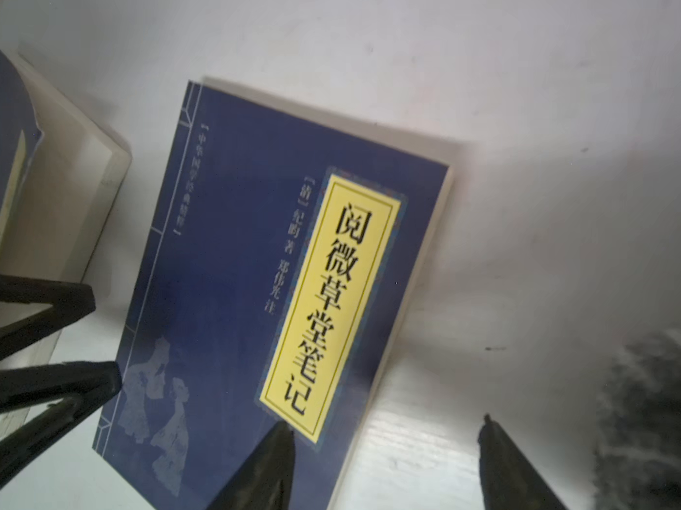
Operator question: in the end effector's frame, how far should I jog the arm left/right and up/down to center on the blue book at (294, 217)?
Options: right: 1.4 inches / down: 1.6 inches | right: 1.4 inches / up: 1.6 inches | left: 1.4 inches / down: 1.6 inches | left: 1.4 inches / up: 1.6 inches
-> left: 1.4 inches / up: 1.6 inches
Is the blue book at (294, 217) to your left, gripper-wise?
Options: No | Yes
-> Yes
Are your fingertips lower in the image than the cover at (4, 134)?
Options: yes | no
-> yes
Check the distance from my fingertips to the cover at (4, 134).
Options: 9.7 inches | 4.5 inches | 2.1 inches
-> 9.7 inches
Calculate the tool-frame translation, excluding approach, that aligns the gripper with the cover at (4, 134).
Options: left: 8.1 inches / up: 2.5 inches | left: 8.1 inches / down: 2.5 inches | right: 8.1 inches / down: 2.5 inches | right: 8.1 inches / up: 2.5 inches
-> left: 8.1 inches / up: 2.5 inches
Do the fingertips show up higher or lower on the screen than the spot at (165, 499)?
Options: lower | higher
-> higher
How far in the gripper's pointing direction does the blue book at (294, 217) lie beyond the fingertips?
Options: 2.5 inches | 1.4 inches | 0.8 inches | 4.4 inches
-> 2.5 inches
